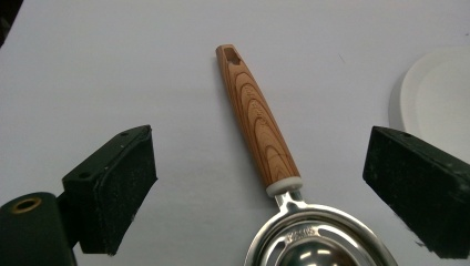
### Is the width of the tapered wooden utensil handle above 4 cm?
No

### Is the scoop nearer to the camera than the tapered wooden utensil handle, or the other way round?
The scoop

